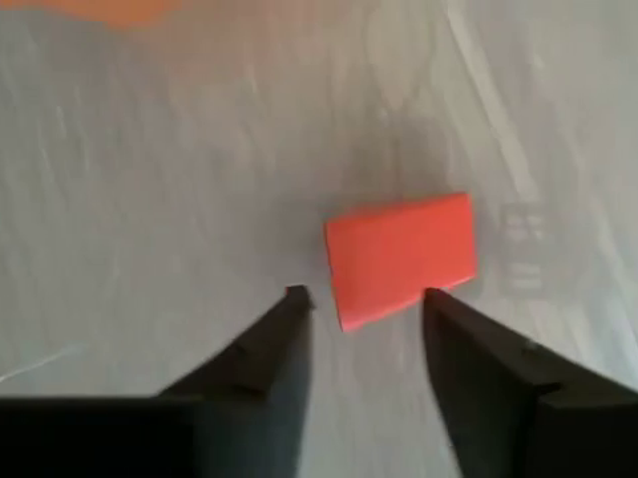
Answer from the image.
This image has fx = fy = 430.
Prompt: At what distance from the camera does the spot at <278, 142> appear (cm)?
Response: 15.1

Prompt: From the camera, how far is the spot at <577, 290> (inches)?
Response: 5.6

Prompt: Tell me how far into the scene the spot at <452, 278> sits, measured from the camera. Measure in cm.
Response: 13.5

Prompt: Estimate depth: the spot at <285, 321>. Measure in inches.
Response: 3.3

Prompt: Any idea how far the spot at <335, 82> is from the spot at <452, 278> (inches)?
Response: 2.9

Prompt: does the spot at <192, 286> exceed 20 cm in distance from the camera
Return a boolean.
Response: False

